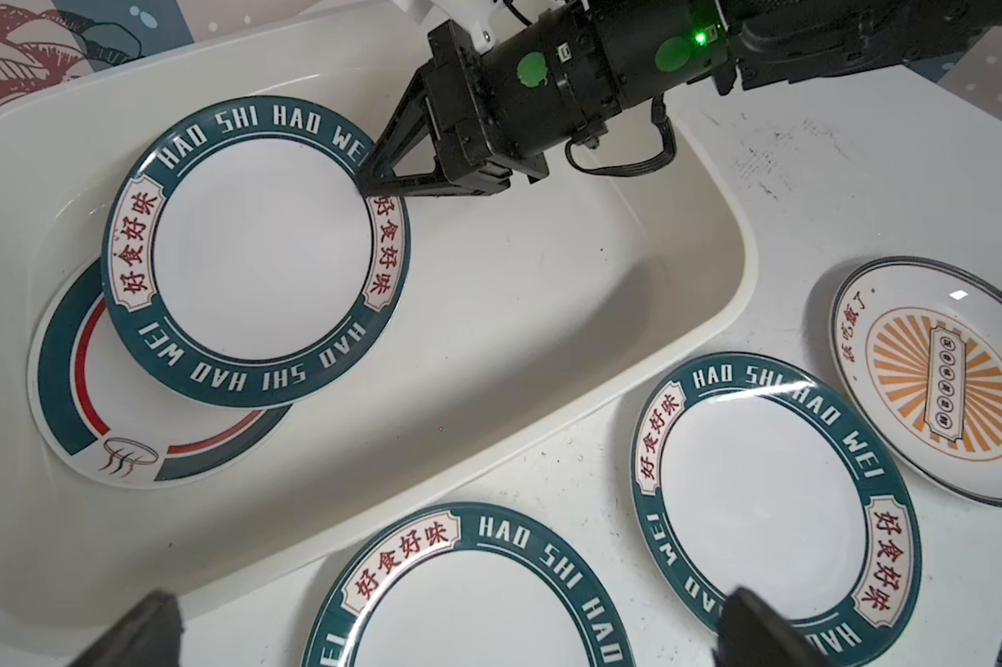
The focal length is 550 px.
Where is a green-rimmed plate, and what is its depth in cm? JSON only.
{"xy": [773, 506], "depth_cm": 35.6}
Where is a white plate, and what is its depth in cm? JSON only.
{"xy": [959, 377], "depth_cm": 40.9}
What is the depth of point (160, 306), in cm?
32.7
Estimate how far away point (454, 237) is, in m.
0.433
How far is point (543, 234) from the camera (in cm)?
43.9
